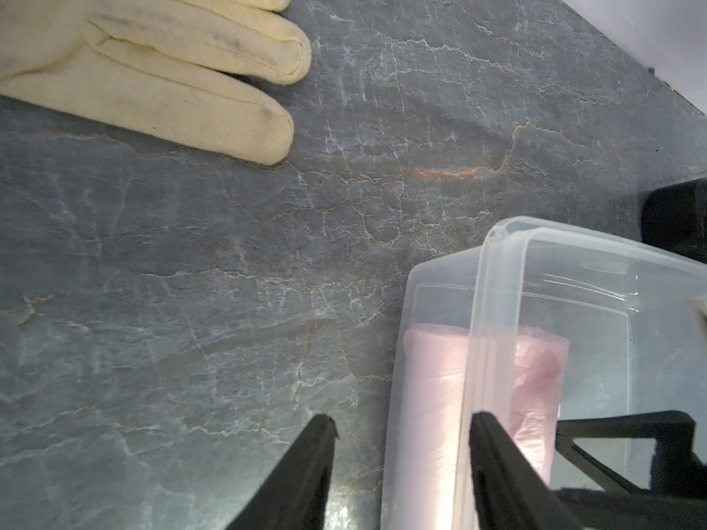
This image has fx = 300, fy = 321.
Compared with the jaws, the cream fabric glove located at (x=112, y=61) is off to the left.
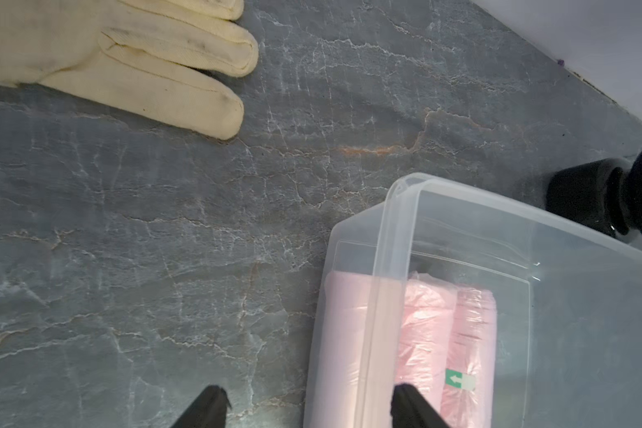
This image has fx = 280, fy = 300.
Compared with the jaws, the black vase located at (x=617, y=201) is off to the right.
